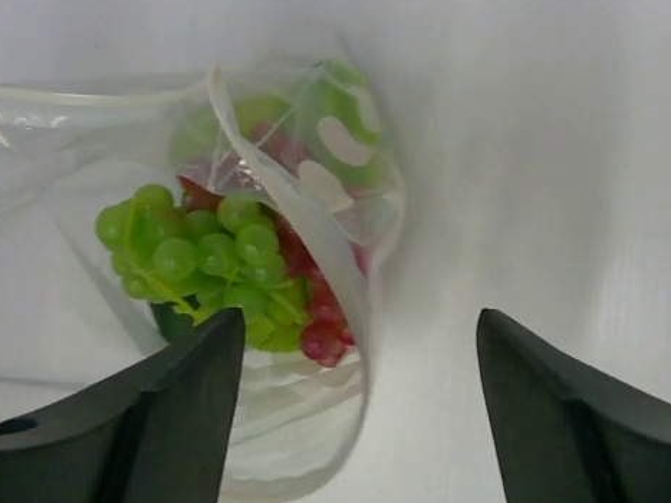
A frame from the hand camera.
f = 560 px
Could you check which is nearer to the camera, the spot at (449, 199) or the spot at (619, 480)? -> The spot at (619, 480).
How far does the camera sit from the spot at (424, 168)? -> 330 millimeters.
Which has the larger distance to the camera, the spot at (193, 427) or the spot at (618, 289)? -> The spot at (618, 289).
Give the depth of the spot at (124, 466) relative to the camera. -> 79 millimeters.
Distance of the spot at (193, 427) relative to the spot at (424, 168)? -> 249 millimeters.
